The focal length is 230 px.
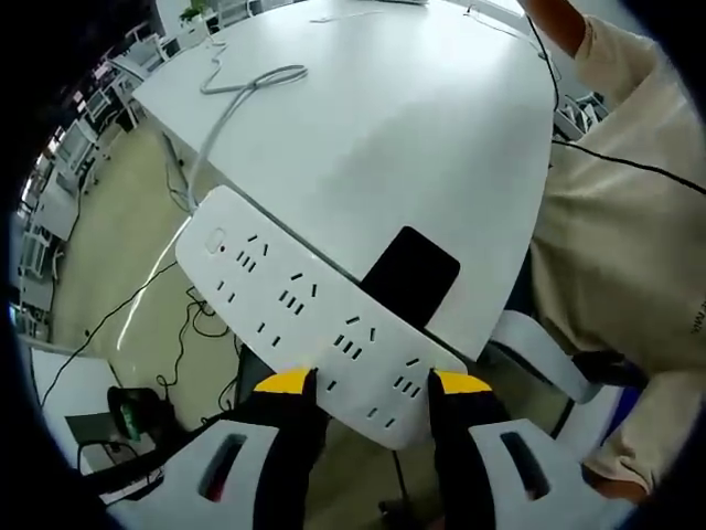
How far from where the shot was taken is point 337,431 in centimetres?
73.3

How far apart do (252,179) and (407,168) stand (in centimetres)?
13.0

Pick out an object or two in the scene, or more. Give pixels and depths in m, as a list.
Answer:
- white table (419, 122): 0.196 m
- white power strip (281, 298): 0.131 m
- white chair (541, 353): 0.233 m
- black mounting bracket (410, 276): 0.151 m

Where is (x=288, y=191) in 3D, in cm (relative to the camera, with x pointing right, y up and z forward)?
(-6.2, 5.6, 16.5)

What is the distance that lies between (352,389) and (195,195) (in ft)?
0.662

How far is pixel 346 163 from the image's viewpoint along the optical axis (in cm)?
17.5

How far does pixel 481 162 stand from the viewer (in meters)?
0.186

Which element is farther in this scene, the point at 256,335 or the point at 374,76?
the point at 374,76

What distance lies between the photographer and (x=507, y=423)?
51 millimetres

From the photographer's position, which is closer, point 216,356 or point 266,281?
point 266,281

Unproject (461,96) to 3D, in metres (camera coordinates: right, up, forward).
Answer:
(0.119, 0.215, 0.222)

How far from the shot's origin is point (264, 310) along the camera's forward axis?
0.129m

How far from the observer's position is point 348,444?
70.3 cm

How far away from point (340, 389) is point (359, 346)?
2.9cm

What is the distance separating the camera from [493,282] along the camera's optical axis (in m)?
0.154

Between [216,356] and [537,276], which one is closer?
[537,276]

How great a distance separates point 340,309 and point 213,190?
0.138 meters

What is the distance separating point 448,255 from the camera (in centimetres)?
15.6
